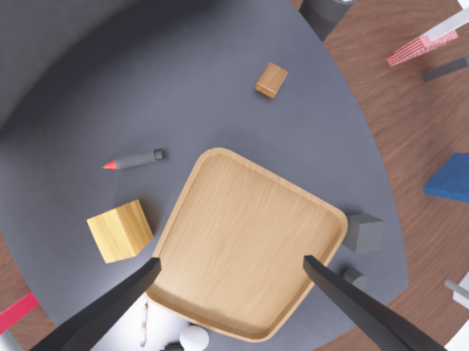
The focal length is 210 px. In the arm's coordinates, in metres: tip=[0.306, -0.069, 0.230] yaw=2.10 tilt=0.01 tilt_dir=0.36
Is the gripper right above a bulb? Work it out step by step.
Bulb: at (194, 338)
Where the gripper would land: (231, 217)
Gap right in the image ≈ -0.060 m
Gap up in the image ≈ -0.198 m
Image right, in the arm's axes = (cos(yaw), sin(yaw)) = (cos(2.10), sin(2.10)) = (-0.505, 0.863)
Image up, in the arm's axes = (-sin(yaw), cos(yaw)) = (-0.863, -0.505)
Move = gap right × image right + gap up × image up = -0.060 × (-0.505, 0.863) + (-0.198) × (-0.863, -0.505) = (0.201, 0.048) m
New position = tip + move = (0.306, -0.069) + (0.201, 0.048) = (0.507, -0.021) m
Distance to move = √(0.201² + 0.048²) = 0.207 m
Lined up (within 0.02 m)? 0.207 ≥ 0.02, so no
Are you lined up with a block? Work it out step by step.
Block: at (121, 232)
Where the gripper would land: (231, 217)
Gap right in the image ≈ -0.130 m
Gap up in the image ≈ -0.005 m
Image right, in the arm's axes = (cos(yaw), sin(yaw)) = (cos(2.10), sin(2.10)) = (-0.505, 0.863)
Image up, in the arm's axes = (-sin(yaw), cos(yaw)) = (-0.863, -0.505)
Move = gap right × image right + gap up × image up = -0.130 × (-0.505, 0.863) + (-0.005) × (-0.863, -0.505) = (0.070, -0.110) m
New position = tip + move = (0.306, -0.069) + (0.070, -0.110) = (0.376, -0.179) m
Distance to move = √(0.070² + (-0.110)²) = 0.130 m
Lined up (within 0.02 m)? 0.130 ≥ 0.02, so no
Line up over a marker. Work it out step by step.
Marker: at (136, 159)
Where the gripper would land: (231, 217)
Gap right in the image ≈ -0.126 m
Gap up in the image ≈ 0.081 m
Image right, in the arm's axes = (cos(yaw), sin(yaw)) = (cos(2.10), sin(2.10)) = (-0.505, 0.863)
Image up, in the arm's axes = (-sin(yaw), cos(yaw)) = (-0.863, -0.505)
Move = gap right × image right + gap up × image up = -0.126 × (-0.505, 0.863) + 0.081 × (-0.863, -0.505) = (-0.006, -0.150) m
New position = tip + move = (0.306, -0.069) + (-0.006, -0.150) = (0.300, -0.219) m
Distance to move = √((-0.006)² + (-0.150)²) = 0.150 m
Lined up already (within 0.02 m)? 0.150 ≥ 0.02, so no
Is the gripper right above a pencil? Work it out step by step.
Pencil: at (143, 326)
Where the gripper would land: (231, 217)
Gap right in the image ≈ -0.163 m
Gap up in the image ≈ -0.217 m
Image right, in the arm's axes = (cos(yaw), sin(yaw)) = (cos(2.10), sin(2.10)) = (-0.505, 0.863)
Image up, in the arm's axes = (-sin(yaw), cos(yaw)) = (-0.863, -0.505)
Move = gap right × image right + gap up × image up = -0.163 × (-0.505, 0.863) + (-0.217) × (-0.863, -0.505) = (0.270, -0.031) m
New position = tip + move = (0.306, -0.069) + (0.270, -0.031) = (0.576, -0.100) m
Distance to move = √(0.270² + (-0.031)²) = 0.272 m
Lined up (within 0.02 m)? 0.272 ≥ 0.02, so no
